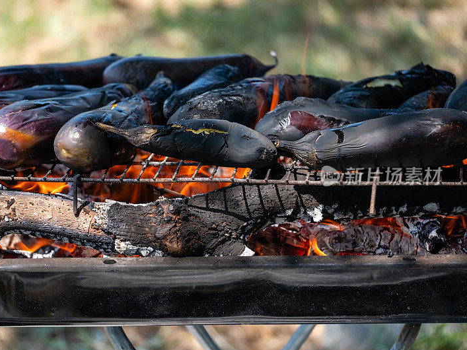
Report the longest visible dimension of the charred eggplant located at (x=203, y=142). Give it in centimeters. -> 19.0 centimetres
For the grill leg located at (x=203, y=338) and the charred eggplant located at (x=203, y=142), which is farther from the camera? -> The grill leg
